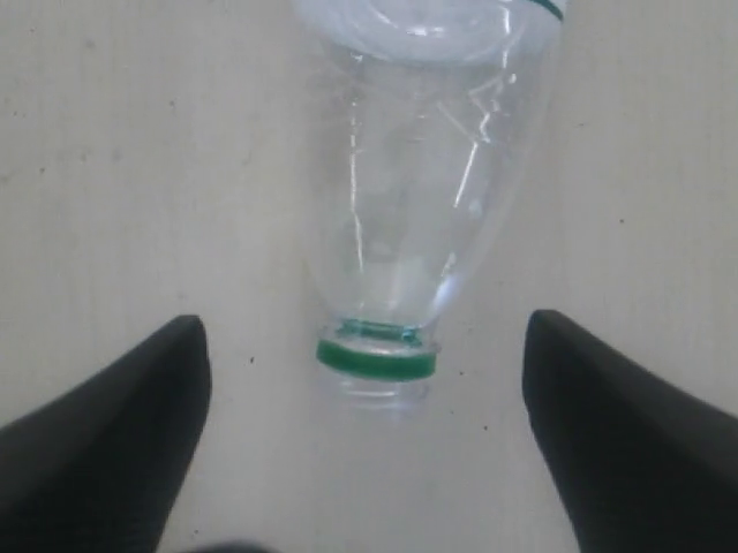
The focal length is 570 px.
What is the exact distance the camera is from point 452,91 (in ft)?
0.58

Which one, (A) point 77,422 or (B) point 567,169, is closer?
(A) point 77,422

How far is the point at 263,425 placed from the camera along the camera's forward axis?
0.18 meters

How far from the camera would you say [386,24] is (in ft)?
0.58

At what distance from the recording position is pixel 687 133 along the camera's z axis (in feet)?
0.58

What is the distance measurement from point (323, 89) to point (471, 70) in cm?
4.6

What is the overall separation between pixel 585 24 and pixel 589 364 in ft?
0.41

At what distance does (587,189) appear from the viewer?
177 millimetres

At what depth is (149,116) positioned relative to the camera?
179 millimetres

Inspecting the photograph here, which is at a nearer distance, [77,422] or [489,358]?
[77,422]

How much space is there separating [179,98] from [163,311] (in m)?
0.07

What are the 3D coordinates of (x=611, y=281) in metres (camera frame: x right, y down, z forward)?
(0.076, 0.010, 0.177)

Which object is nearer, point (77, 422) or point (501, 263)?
point (77, 422)

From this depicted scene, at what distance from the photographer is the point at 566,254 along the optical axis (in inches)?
6.97

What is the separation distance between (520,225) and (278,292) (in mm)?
79

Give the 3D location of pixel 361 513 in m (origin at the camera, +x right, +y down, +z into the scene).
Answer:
(-0.002, 0.082, 0.178)

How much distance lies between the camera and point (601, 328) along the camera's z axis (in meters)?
0.18
